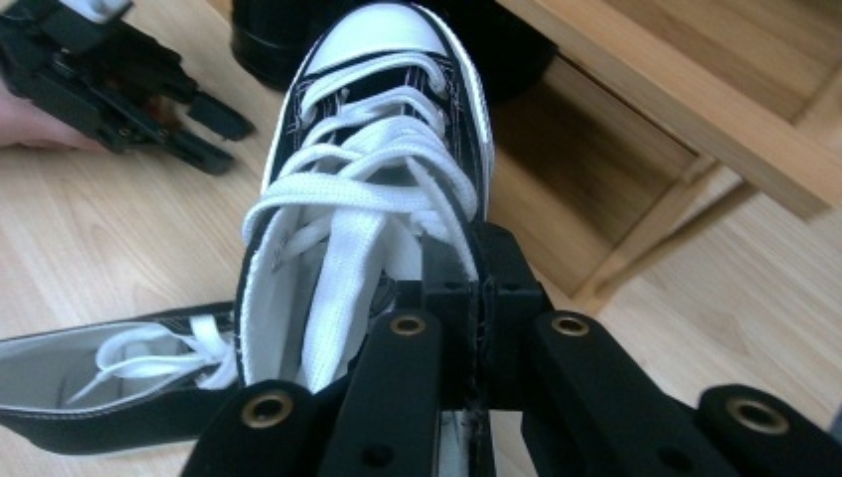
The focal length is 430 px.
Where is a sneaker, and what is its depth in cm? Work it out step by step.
Location: (116, 386)
Edges: (108, 322), (130, 447)
Size in the image = √((130 - 108)² + (447 - 322)²) = 127 px
Physical size ≈ 6.4 cm
Distance from the camera = focal length × physical size / size in the image = 430 × 6.4 / 127 = 21.7 cm
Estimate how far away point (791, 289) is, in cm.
32.3
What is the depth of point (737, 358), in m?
0.296
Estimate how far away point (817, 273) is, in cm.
33.1
